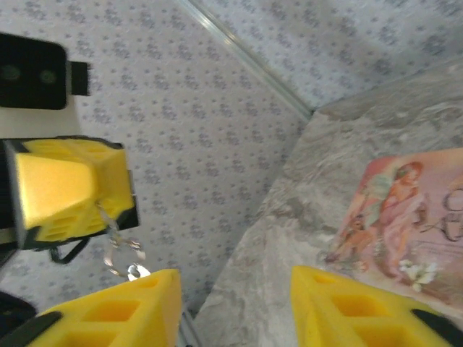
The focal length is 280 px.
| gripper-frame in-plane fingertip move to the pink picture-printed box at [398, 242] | right 184 millimeters, down 130 millimeters |
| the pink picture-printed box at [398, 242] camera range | 311 millimeters |
